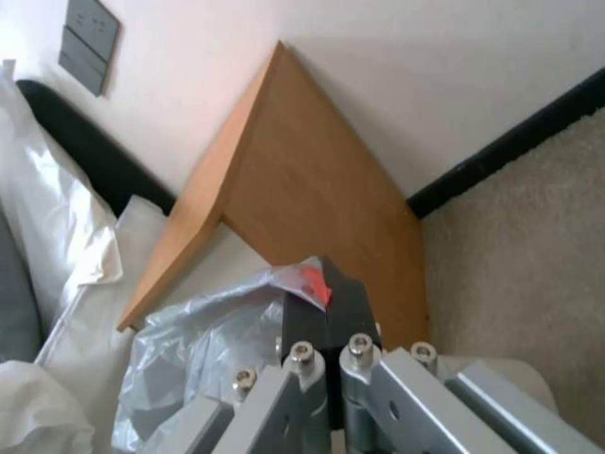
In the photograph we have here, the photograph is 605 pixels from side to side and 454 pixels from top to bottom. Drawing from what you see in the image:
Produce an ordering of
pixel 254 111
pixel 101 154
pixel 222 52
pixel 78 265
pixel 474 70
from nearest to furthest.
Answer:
pixel 254 111 < pixel 474 70 < pixel 222 52 < pixel 78 265 < pixel 101 154

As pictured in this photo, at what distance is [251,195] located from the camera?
0.38 m

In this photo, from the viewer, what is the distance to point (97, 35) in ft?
2.01

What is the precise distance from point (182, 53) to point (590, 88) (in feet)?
2.34

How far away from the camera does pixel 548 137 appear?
1.798 feet

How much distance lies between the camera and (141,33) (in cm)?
59.3

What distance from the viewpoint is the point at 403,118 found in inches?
23.21

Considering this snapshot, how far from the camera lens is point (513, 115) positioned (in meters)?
0.54

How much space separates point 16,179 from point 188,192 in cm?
38.3

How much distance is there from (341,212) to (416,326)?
220mm

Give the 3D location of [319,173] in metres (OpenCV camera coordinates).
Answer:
(0.026, -0.066, 0.496)

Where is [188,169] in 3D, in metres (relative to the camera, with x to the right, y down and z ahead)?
(-0.292, -0.112, 0.777)

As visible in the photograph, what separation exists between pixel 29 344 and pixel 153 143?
417 mm

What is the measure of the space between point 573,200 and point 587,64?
0.16m

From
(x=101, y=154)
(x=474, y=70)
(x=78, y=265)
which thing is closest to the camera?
(x=474, y=70)

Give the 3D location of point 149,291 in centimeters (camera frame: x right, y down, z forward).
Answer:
(-22.6, 6.9, 44.7)

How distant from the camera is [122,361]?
0.62 metres

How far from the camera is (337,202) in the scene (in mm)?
506

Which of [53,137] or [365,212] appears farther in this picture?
[53,137]

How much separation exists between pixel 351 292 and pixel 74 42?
769 millimetres

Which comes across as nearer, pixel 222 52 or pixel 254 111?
pixel 254 111

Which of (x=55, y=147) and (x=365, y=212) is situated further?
(x=55, y=147)

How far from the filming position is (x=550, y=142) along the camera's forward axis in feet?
1.79
